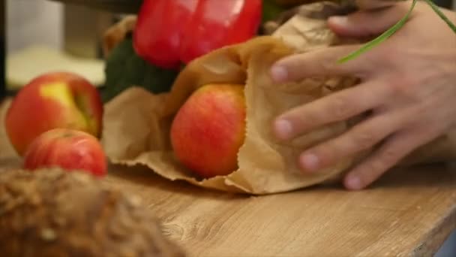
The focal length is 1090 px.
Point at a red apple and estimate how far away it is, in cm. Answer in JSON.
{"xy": [53, 108], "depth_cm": 83.7}
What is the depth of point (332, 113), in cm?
79.7
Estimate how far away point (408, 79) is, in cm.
80.5
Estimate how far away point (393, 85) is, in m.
0.804
